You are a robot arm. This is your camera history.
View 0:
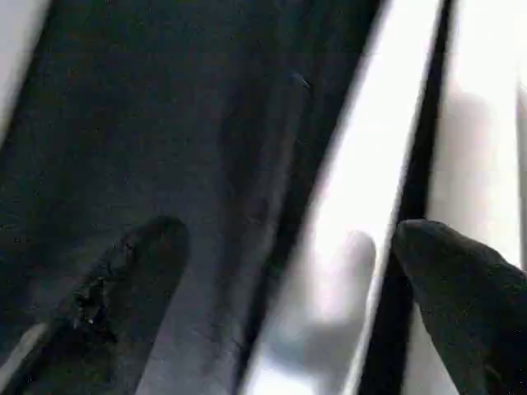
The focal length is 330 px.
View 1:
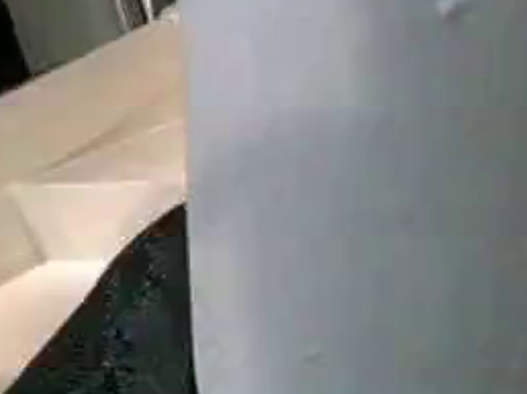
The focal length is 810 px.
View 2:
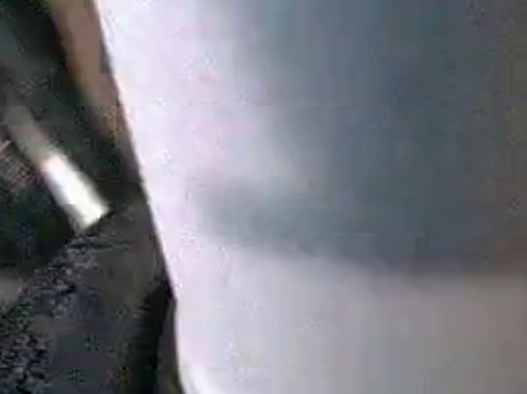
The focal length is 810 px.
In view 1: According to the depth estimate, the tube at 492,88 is 49 millimetres from the camera.
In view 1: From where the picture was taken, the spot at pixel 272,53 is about 54 millimetres away.
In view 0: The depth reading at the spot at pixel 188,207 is 184 millimetres.
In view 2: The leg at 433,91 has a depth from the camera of 47 millimetres.
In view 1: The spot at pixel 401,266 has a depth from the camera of 56 millimetres.
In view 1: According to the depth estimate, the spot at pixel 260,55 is 54 millimetres from the camera.
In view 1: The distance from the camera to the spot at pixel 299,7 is 51 millimetres.
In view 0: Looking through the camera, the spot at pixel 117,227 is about 181 millimetres away.
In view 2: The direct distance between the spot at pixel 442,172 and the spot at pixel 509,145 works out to 4 millimetres.
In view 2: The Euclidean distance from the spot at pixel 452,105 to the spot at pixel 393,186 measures 7 millimetres.
